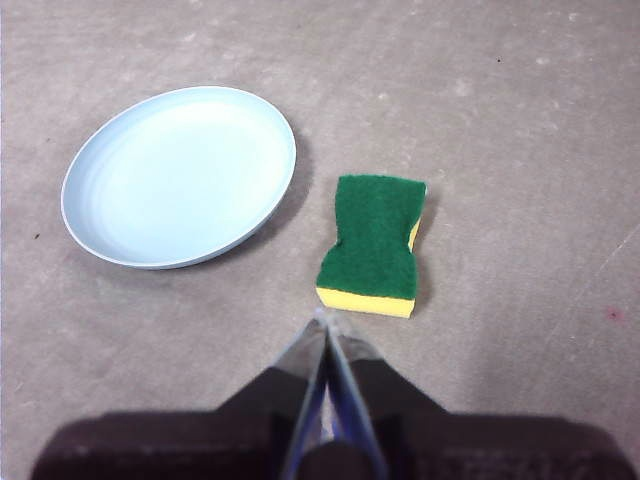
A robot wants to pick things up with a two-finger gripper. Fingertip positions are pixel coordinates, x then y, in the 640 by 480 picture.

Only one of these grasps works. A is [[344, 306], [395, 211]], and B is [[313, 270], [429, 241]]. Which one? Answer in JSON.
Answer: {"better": "B", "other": "too_narrow"}

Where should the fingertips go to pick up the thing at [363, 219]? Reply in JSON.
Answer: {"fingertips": [[323, 244], [428, 255]]}

